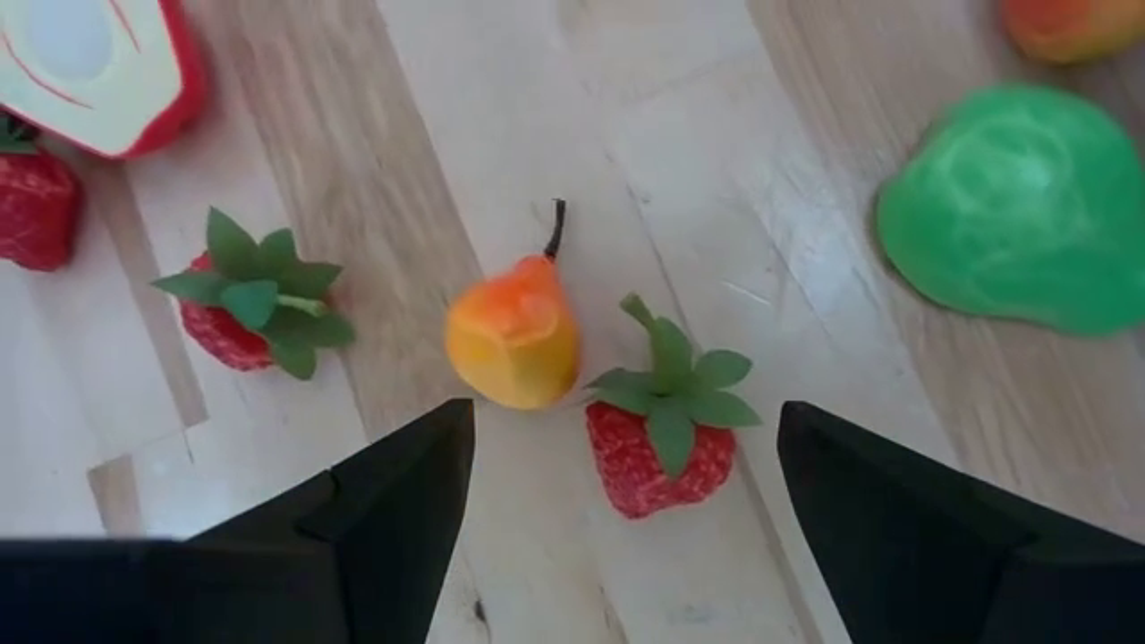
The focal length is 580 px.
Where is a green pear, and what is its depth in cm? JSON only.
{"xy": [1011, 206], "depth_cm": 11.2}
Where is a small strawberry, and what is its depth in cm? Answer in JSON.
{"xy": [666, 414], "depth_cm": 11.3}
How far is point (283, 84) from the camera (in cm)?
16.3
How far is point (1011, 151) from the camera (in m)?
0.112
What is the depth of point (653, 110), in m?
0.145
